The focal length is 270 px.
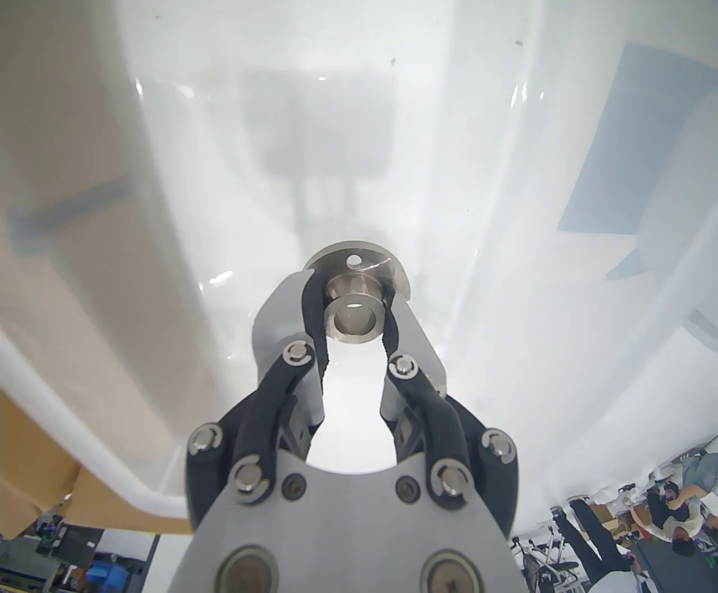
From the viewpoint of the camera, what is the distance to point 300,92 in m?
0.112

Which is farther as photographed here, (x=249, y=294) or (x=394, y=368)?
(x=249, y=294)

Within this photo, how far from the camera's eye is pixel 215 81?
107mm

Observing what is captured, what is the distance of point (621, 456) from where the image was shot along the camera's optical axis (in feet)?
6.013

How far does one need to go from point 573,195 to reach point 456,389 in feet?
0.576

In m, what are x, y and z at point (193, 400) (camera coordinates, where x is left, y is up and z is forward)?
(0.094, -0.061, 0.158)

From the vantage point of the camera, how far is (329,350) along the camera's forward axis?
0.199 m

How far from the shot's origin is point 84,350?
0.306 feet

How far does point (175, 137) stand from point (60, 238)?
66mm

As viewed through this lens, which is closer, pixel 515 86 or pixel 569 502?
pixel 515 86

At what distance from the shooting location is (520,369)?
23.9 cm

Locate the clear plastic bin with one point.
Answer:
(505, 223)

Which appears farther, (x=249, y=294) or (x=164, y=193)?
(x=249, y=294)

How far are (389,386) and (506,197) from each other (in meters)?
0.121

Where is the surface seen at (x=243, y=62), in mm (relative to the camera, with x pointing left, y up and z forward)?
(44, 97, 104)

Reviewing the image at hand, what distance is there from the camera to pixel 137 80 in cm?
10.4

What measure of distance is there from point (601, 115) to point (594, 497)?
3917mm

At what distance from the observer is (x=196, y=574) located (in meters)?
0.045

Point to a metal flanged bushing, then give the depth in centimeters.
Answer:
[360, 265], 12.6 centimeters
